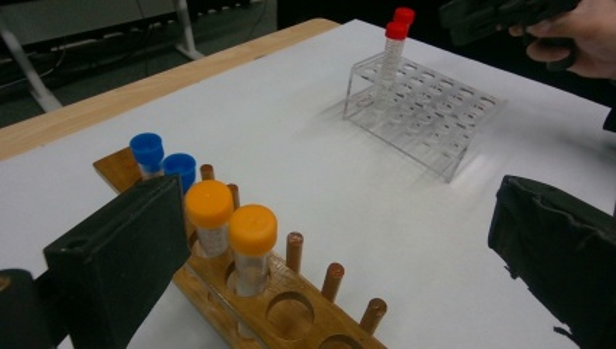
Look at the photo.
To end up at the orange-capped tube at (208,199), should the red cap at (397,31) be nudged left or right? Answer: left
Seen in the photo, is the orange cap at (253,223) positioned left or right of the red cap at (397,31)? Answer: left
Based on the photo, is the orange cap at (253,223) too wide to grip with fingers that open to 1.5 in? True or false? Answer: false
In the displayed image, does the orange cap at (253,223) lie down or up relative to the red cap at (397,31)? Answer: down
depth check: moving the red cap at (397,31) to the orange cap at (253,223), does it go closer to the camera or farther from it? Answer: closer
